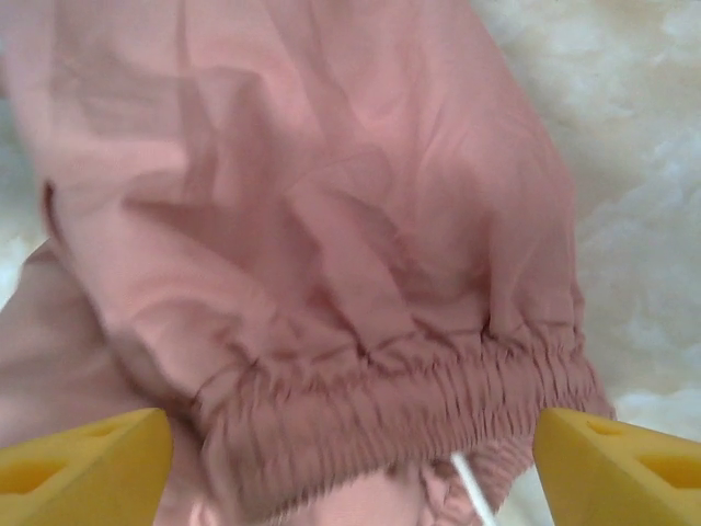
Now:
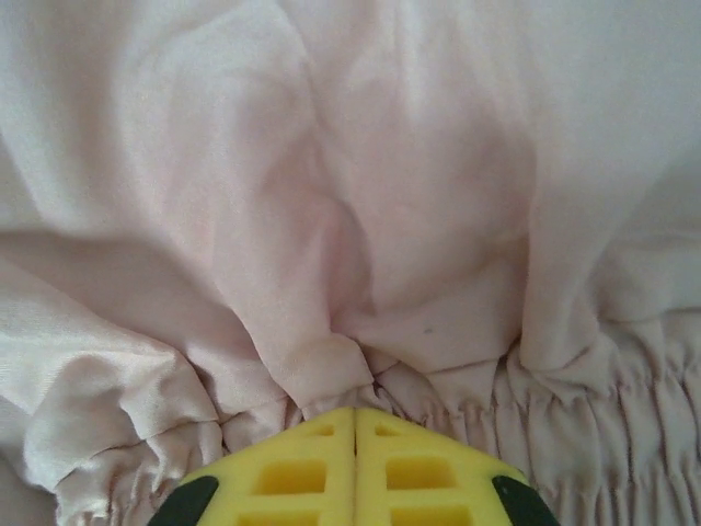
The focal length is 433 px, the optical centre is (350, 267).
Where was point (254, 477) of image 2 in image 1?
on the gripper
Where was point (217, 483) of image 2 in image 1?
on the gripper
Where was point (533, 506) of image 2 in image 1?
on the gripper
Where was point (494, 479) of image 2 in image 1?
on the gripper
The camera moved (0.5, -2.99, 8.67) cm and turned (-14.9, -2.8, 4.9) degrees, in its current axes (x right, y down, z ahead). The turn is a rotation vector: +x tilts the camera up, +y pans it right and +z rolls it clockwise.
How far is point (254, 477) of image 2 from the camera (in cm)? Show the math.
In image 1: it moves with the camera, so can't triangulate
Depth by eye ≈ 6.5 cm
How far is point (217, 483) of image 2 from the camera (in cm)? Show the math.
In image 1: it moves with the camera, so can't triangulate
Depth by eye ≈ 6.2 cm
